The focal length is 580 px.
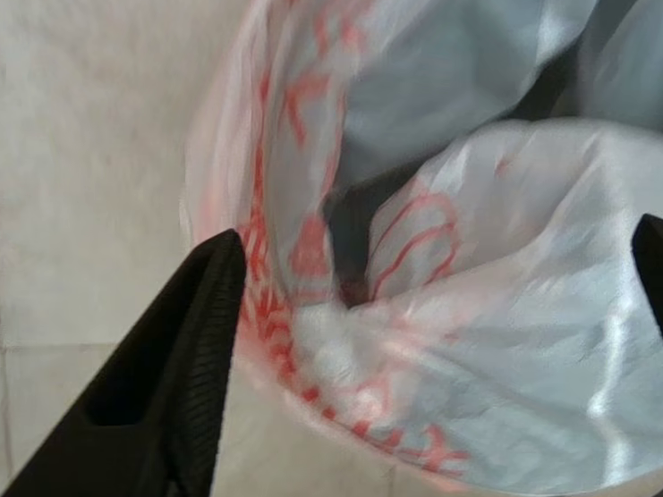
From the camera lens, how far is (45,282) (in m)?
0.437

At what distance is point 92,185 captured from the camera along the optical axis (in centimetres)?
43.4

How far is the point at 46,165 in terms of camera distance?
0.426 meters

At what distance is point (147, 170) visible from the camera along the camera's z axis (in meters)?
0.441

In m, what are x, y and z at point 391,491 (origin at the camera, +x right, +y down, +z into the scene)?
(0.059, 0.237, 0.556)

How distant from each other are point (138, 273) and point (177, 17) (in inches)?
7.31

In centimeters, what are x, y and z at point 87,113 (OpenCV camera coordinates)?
(-16.8, -9.3, 42.8)

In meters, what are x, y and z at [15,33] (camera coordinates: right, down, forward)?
(-0.206, -0.141, 0.410)

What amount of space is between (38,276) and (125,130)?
12.1cm

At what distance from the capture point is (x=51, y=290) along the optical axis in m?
0.438

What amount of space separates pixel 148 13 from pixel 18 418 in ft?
1.010

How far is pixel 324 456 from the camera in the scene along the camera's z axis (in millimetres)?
527

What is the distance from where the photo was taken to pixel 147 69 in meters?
0.431

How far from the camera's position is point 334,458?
0.530 m

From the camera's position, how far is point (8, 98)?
1.364ft

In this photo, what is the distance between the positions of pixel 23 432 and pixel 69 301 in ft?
0.348
